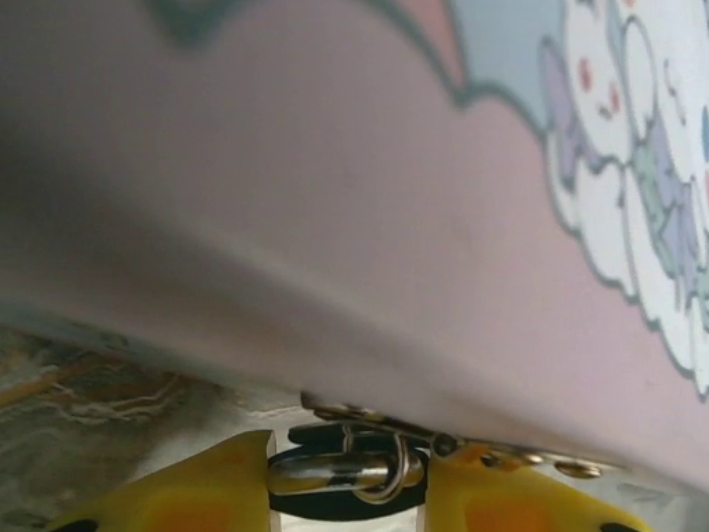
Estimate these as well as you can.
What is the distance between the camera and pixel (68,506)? 86 millimetres.
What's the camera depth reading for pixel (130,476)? 94 millimetres.
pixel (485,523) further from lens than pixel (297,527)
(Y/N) N.
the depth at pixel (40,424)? 83 millimetres.
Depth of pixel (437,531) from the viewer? 62 millimetres.
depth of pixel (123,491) 69 millimetres.
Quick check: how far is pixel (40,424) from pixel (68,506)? 15 millimetres.
